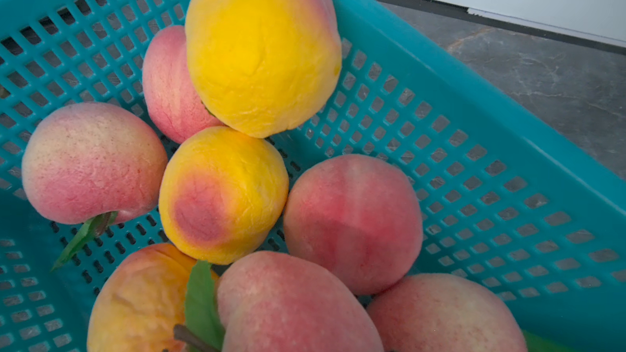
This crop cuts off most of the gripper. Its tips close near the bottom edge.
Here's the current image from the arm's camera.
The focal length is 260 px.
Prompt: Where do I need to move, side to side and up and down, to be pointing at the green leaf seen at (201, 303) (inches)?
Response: The end effector points straight at the green leaf seen at (201, 303) after shifting 1 in to the left and 0 in up.

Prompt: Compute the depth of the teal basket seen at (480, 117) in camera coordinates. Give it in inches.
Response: The teal basket seen at (480, 117) has a depth from the camera of 5 in.

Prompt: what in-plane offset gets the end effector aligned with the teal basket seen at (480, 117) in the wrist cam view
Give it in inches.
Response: Pointing the fingers straight at the teal basket seen at (480, 117) calls for a shift of 4 in to the right and 2 in up.

